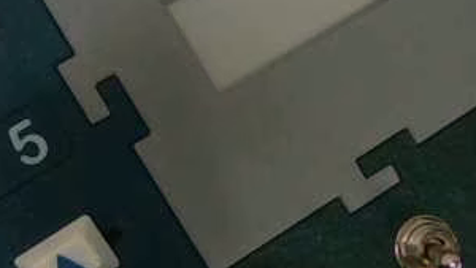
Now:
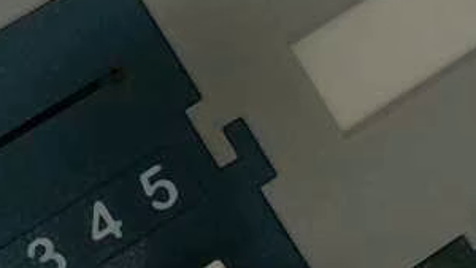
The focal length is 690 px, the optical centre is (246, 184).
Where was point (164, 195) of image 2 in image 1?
[33, 150]
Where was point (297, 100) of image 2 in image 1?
[172, 59]
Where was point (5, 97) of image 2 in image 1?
out of view
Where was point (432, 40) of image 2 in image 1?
[309, 4]
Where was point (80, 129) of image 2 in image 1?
out of view
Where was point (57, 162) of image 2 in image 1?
out of view
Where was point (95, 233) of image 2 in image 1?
out of view
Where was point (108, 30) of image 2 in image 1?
out of view
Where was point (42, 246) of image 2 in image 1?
out of view
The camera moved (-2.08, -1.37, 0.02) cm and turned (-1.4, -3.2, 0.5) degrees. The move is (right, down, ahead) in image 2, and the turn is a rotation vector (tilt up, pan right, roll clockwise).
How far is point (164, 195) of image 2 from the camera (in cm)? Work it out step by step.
In image 1: (33, 150)
Lens distortion: small
Corrected for the turn = (33, 150) rotated by (1.4, 3.2, -0.5) degrees = (74, 135)
Disparity in x = 74 − 164 = -90 px
Pixels from centre = 74 − 246 = -172 px
Depth = (focal length × move right − pixels from centre × move ahead) ÷ disparity = (690 × (-2.08) − (-172) × 0.02) ÷ (-90) = (-1435.2 − (-3.44)) ÷ (-90) = -1431.76 ÷ (-90) = 15.9 cm
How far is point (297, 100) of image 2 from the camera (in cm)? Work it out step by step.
In image 1: (172, 59)
Lens distortion: small
Corrected for the turn = (172, 59) rotated by (1.4, 3.2, -0.5) degrees = (209, 43)
Disparity in x = 209 − 297 = -88 px
Pixels from centre = 209 − 246 = -37 px
Depth = (focal length × move right − pixels from centre × move ahead) ÷ disparity = (690 × (-2.08) − (-37) × 0.02) ÷ (-88) = (-1435.2 − (-0.74)) ÷ (-88) = -1434.46 ÷ (-88) = 16.3 cm
